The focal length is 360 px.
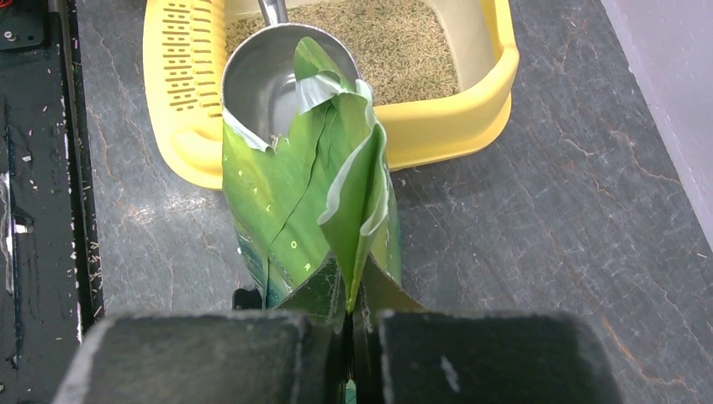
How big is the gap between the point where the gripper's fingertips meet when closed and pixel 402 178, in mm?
297

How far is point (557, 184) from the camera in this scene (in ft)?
1.468

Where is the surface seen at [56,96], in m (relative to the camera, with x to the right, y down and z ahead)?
(-0.359, -0.128, 0.431)

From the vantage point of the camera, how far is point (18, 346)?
0.368 meters

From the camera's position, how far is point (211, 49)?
0.367 metres

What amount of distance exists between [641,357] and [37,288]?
671mm

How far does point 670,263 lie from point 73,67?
772 mm

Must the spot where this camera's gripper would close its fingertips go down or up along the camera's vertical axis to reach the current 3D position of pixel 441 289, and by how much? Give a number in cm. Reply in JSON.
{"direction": "down", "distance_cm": 8.0}

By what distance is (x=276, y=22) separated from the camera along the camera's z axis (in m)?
0.213

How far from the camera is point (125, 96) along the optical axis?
1.439ft

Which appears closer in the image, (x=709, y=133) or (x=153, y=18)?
(x=153, y=18)

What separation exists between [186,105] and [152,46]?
73 millimetres

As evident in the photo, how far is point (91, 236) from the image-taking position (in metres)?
0.403

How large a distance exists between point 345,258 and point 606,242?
46.1 centimetres

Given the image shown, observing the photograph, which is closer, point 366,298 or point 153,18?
point 366,298

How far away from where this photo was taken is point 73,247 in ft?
1.298

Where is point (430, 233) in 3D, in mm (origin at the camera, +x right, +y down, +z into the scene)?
(89, 36, 424)

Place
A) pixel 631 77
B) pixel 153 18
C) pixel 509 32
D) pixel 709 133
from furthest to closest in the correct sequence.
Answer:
pixel 631 77 > pixel 709 133 > pixel 153 18 > pixel 509 32

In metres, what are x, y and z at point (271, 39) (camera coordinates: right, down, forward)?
(-0.047, -0.092, 0.204)

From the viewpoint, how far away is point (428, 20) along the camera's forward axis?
473mm

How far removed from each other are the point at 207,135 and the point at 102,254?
0.640 ft

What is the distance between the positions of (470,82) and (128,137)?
413 mm

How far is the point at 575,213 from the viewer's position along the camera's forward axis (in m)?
0.440

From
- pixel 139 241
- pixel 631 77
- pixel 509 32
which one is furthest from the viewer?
pixel 631 77

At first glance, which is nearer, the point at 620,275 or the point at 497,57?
the point at 497,57

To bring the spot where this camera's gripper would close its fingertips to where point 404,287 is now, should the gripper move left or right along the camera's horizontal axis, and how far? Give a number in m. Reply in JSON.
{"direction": "right", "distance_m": 0.058}

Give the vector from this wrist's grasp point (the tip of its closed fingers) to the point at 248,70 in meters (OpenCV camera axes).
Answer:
(-0.058, -0.093, 0.055)
